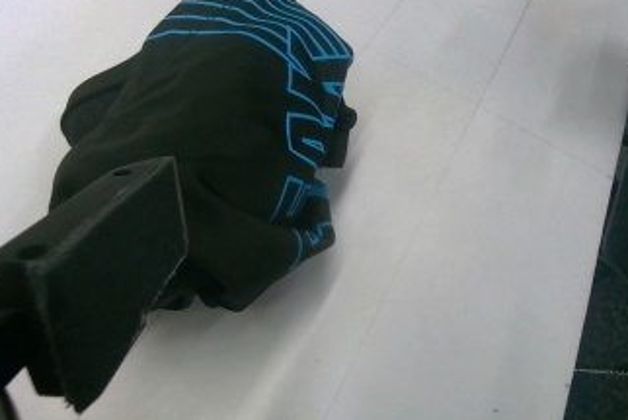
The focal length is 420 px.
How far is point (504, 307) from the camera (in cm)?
23.7
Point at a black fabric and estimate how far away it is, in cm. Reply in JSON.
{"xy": [229, 104], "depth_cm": 16.6}
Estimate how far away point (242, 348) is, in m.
0.201
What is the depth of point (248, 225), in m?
0.154
